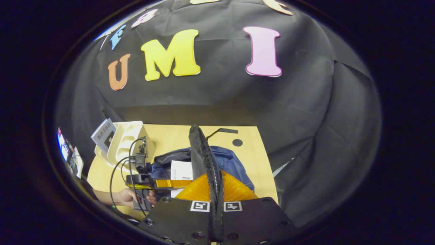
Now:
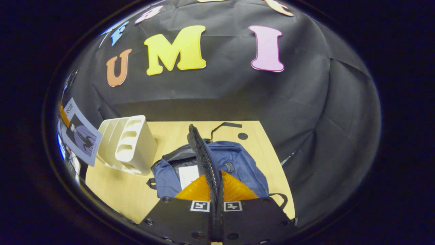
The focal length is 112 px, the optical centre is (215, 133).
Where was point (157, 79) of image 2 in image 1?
[156, 84]
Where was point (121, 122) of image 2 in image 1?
[122, 126]
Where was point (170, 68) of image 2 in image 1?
[166, 74]
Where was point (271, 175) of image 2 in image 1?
[260, 183]
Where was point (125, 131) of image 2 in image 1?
[125, 135]
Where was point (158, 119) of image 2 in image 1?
[157, 122]
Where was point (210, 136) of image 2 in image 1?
hidden
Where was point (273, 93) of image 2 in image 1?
[271, 99]
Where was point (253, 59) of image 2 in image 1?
[248, 64]
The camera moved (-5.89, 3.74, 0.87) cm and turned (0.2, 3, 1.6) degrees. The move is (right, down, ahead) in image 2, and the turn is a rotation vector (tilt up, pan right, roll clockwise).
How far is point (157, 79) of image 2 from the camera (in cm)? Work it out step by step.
Match in image 1: (156, 84)
Lens distortion: too large to triangulate
Depth by eye ~ 51.1 cm
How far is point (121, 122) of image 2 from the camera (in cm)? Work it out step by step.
Match in image 1: (122, 126)
Lens distortion: too large to triangulate
Depth by eye ~ 43.6 cm
